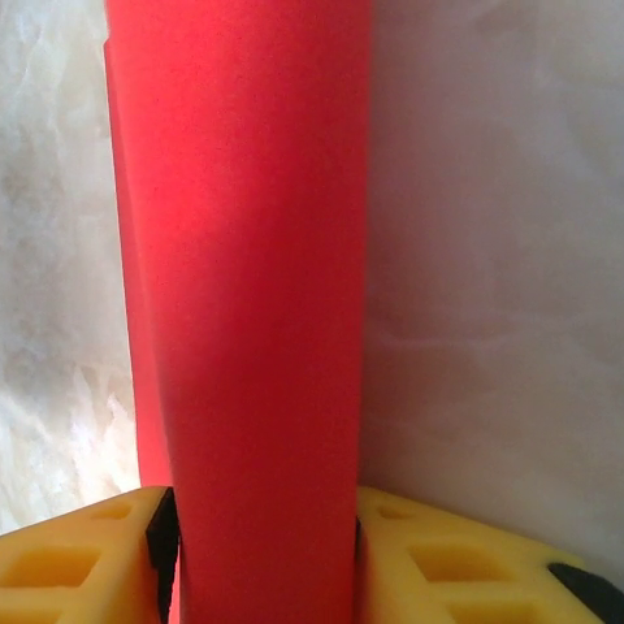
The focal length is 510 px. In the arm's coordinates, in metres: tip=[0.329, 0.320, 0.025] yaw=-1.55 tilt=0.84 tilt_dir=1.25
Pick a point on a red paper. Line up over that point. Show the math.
Red paper: at (242, 94)
Spot straight below the gripper: (255, 510)
Error right in the image: about 0.017 m (as if seen from straight overhead; perspective puts the point's pixel left of the landing spot)
Error up in the image: about 0.066 m
Image right, in the arm's axes = (cos(yaw), sin(yaw)) = (cos(-1.55), sin(-1.55)) = (0.021, -1.000)
Image up, in the arm's axes = (-sin(yaw), cos(yaw)) = (1.000, 0.021)
Move = error right * image right + error up * image up = 0.017 * (0.021, -1.000) + 0.066 * (1.000, 0.021) = (0.066, -0.016) m
Goal = tip + move = (0.329, 0.320) + (0.066, -0.016) = (0.395, 0.304) m
Distance to move = sqrt(0.066^2 + (-0.016)^2) = 0.068 m
Lined up before the move (within 0.02 m)? 0.068 >= 0.02, so no
